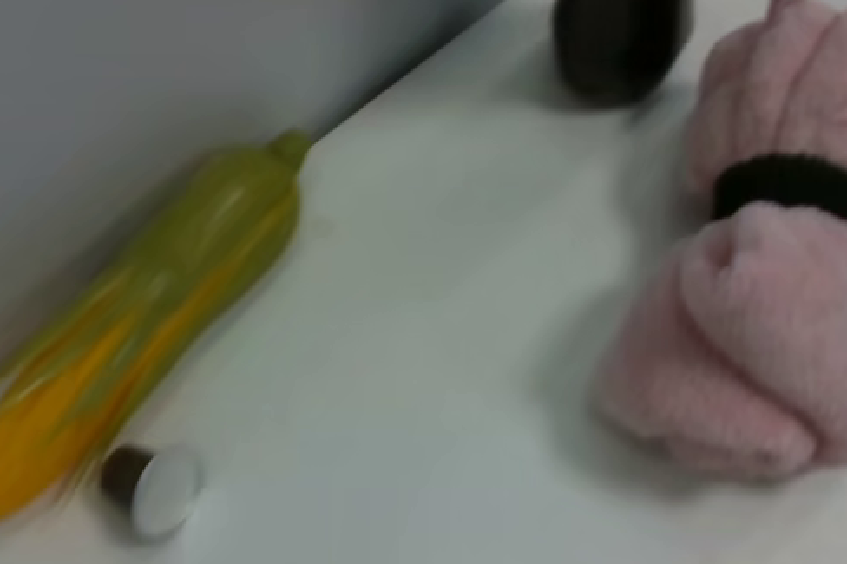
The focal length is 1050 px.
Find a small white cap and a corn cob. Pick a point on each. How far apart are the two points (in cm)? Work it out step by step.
Small white cap: at (151, 488), depth ≈ 41.2 cm
Corn cob: at (139, 368), depth ≈ 42.6 cm
Gap across the image ≈ 4.7 cm
Depth gap = 42.6 - 41.2 = 1.4 cm
Straight-line distance = sqrt(gap across the image^2 + depth gap^2) = sqrt(4.7^2 + 1.4^2) = 4.9 cm
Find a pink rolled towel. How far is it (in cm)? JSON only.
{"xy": [781, 332], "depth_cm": 36.2}
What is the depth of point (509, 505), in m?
0.408
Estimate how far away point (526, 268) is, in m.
0.458
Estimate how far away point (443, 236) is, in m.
0.467
